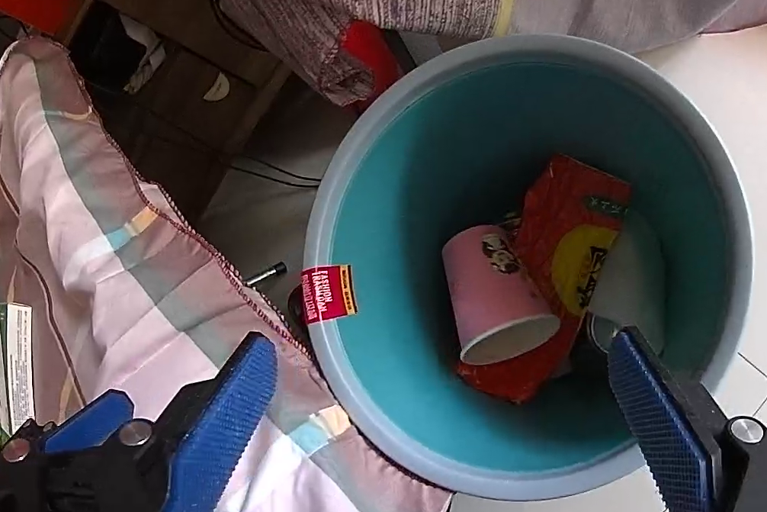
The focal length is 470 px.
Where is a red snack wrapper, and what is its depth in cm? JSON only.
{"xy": [571, 239], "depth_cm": 35.6}
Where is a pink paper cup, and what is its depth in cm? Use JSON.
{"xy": [499, 293], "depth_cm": 31.4}
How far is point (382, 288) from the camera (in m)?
0.31
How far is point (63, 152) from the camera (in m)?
0.28
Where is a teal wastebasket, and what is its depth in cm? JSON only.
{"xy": [740, 208], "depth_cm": 17.1}
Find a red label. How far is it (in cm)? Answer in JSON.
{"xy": [328, 293], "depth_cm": 25.9}
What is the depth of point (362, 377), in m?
0.25
